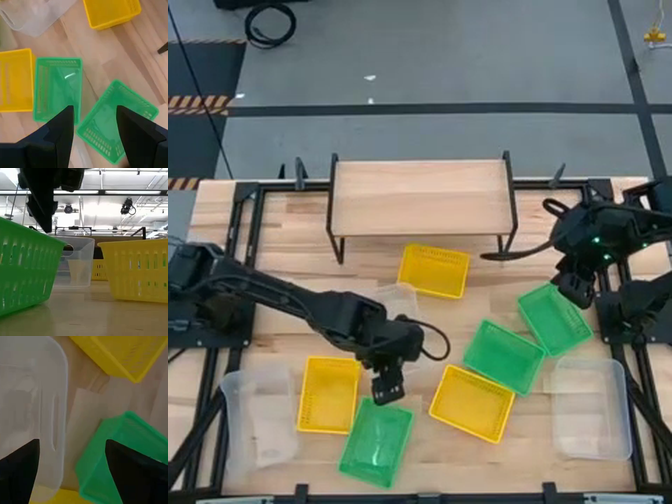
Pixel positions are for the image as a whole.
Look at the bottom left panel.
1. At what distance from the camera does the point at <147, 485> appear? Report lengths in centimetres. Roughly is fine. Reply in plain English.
It's roughly 7 cm from the lens.
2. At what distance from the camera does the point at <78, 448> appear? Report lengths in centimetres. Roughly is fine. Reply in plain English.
It's roughly 22 cm from the lens.
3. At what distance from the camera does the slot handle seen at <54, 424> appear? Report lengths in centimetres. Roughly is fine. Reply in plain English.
It's roughly 20 cm from the lens.
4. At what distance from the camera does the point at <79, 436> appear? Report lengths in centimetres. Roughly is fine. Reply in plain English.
It's roughly 22 cm from the lens.
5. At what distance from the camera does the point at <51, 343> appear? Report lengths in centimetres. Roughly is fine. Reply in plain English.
It's roughly 19 cm from the lens.
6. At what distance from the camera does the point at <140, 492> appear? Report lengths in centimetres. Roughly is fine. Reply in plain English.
It's roughly 7 cm from the lens.
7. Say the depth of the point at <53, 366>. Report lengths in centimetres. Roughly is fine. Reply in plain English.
Its depth is about 19 cm.
